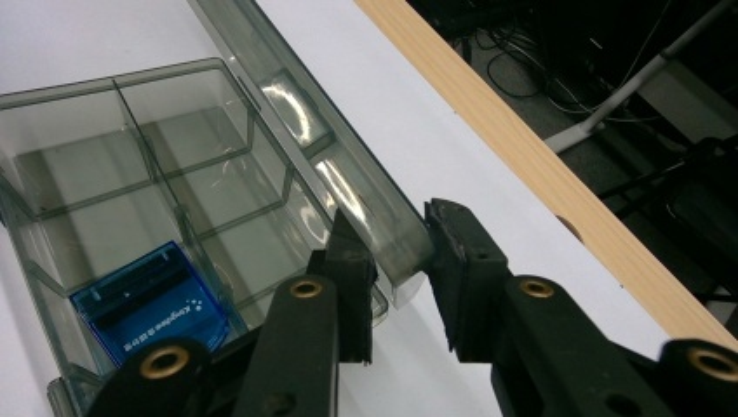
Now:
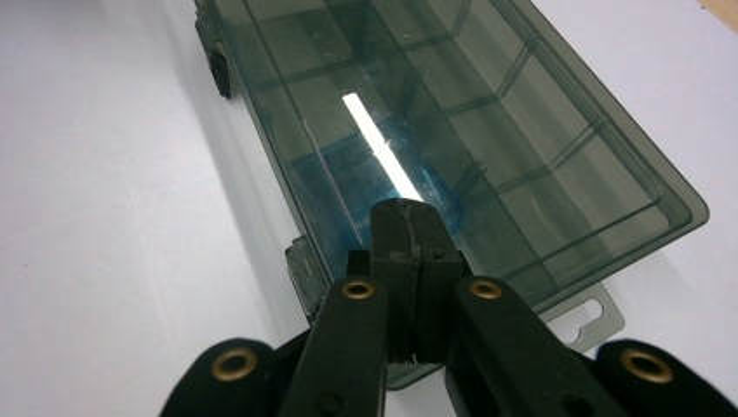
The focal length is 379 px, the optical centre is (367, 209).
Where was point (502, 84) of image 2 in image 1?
[283, 193]
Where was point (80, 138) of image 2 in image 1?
out of view
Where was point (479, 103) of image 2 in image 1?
[266, 210]
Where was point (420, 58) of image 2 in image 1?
[216, 172]
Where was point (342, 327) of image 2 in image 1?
on the gripper
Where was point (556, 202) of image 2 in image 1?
hidden
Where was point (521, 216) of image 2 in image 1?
hidden
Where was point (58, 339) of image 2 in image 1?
out of view
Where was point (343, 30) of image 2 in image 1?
[142, 151]
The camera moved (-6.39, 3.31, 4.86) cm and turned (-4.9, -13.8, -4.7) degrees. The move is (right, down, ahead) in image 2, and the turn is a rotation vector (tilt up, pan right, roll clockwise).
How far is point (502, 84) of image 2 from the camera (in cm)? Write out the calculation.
Same point in image 1: (283, 193)
Lens distortion: small
Without the rotation = (283, 193) rotated by (4.9, 13.8, 4.7) degrees = (378, 158)
Shift in x = 378 − 502 = -124 px
Pixels from centre = 378 − 367 = 11 px
Depth = (focal length × move right − pixels from centre × move ahead) ÷ shift = (379 × (-6.39) − 11 × 4.86) ÷ (-124) = (-2421.81 − 53.46) ÷ (-124) = -2475.27 ÷ (-124) = 20.0 cm
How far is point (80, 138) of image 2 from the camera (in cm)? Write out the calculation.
Same point in image 1: out of view, so can't triangulate
Estimated depth ≈ 16.8 cm
